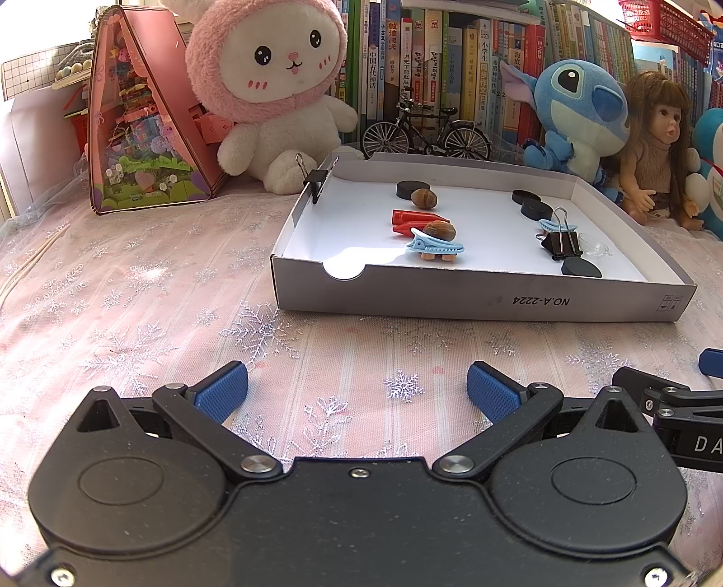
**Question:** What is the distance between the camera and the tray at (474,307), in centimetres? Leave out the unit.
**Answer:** 17.5

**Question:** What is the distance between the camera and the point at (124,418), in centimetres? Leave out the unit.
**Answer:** 6.4

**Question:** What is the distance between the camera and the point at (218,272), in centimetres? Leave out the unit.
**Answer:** 21.7

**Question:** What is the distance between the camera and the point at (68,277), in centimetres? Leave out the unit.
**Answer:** 21.3

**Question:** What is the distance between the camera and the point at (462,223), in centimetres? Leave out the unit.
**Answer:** 27.7

